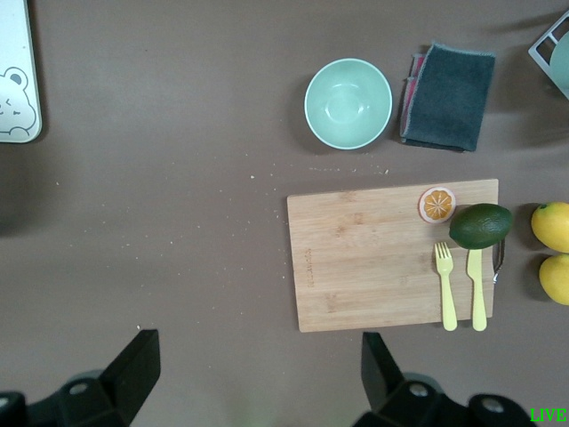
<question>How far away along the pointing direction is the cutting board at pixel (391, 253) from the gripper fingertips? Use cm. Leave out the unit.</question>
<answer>38.3</answer>
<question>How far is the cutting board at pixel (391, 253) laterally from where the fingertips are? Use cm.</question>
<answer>right: 18.3</answer>
